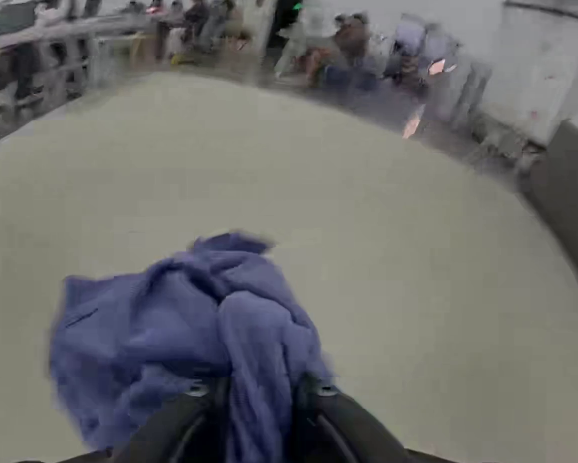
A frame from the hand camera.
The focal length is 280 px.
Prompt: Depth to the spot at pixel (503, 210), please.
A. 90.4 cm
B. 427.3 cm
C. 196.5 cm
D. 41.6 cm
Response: A

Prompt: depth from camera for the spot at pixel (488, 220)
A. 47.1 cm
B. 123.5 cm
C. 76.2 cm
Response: C

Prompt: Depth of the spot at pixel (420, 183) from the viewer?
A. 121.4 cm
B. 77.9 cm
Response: B

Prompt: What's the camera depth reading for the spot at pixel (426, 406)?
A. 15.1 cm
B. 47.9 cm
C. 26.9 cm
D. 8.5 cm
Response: C

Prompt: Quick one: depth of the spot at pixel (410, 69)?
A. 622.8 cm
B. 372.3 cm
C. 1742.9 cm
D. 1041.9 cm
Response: A

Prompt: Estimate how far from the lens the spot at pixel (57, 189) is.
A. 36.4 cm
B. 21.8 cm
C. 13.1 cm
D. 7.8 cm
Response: A

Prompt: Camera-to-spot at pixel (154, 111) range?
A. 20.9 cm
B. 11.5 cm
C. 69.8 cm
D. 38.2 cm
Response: C

